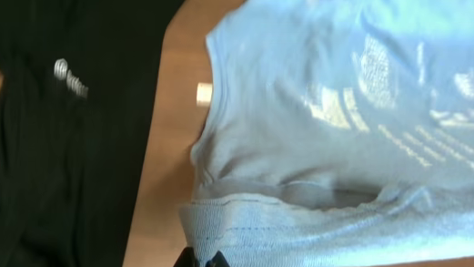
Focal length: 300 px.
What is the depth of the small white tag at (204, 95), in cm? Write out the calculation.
Real size: about 3.4 cm
Opposite edges: (204, 83), (204, 106)
Apparent size = 106 - 83 = 23 px
Distance = focal length * real size / apparent size = 300 * 3.4 / 23 = 44.3 cm
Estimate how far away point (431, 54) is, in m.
0.42
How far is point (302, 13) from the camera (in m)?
0.43
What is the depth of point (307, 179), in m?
0.40
